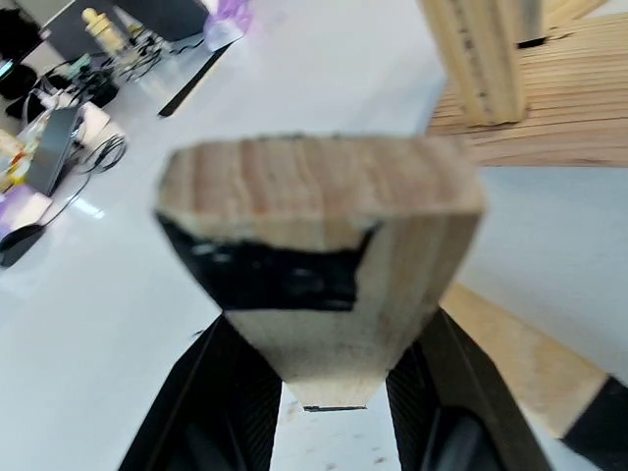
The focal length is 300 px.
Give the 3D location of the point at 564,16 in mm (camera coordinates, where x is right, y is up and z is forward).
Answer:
(217, 214, 260)

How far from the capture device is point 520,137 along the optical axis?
198 millimetres

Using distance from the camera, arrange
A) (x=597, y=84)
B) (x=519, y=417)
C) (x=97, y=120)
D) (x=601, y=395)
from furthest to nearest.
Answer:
(x=97, y=120)
(x=597, y=84)
(x=601, y=395)
(x=519, y=417)

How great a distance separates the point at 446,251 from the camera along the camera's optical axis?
37 millimetres

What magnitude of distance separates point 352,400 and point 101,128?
0.933 meters

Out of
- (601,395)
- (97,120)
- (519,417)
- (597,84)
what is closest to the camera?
(519,417)

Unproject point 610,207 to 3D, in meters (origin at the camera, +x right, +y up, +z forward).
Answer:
(0.168, 0.027, 0.172)

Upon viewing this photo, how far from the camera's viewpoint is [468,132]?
21.9cm

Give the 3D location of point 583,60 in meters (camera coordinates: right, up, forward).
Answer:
(0.188, 0.140, 0.211)

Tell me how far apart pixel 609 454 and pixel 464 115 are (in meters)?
0.204

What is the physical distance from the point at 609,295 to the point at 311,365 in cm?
16.9

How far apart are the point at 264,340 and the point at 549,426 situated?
150 millimetres

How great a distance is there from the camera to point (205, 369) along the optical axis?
0.198ft

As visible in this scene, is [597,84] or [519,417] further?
[597,84]

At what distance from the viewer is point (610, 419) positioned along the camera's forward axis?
126 millimetres

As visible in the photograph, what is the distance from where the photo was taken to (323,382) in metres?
0.077

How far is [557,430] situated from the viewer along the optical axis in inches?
5.19

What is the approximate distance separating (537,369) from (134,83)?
1.098 meters

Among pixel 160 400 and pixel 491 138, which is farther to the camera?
pixel 491 138

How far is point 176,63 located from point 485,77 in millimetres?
858

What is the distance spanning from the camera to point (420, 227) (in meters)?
0.034

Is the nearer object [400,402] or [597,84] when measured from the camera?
[400,402]

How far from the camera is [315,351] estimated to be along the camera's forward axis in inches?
2.38
